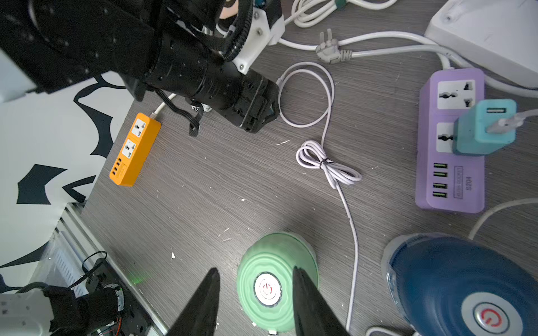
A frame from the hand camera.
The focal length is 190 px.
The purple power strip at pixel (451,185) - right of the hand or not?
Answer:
yes
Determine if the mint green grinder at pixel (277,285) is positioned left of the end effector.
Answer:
no
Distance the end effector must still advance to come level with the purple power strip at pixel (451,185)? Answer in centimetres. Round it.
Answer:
12cm or so.
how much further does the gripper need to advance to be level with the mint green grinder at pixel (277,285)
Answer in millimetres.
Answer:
53mm from the fingertips.
